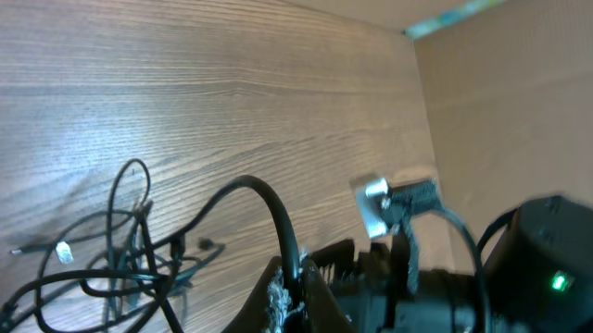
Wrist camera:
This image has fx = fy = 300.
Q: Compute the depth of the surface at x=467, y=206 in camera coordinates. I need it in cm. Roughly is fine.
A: 87
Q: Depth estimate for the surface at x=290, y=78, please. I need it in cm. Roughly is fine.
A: 55
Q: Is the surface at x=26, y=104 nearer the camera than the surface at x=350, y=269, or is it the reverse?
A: surface at x=350, y=269
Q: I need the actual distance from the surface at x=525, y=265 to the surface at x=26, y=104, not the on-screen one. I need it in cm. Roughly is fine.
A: 44
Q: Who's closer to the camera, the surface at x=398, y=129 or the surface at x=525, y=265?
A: surface at x=525, y=265
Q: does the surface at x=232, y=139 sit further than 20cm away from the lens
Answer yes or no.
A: Yes
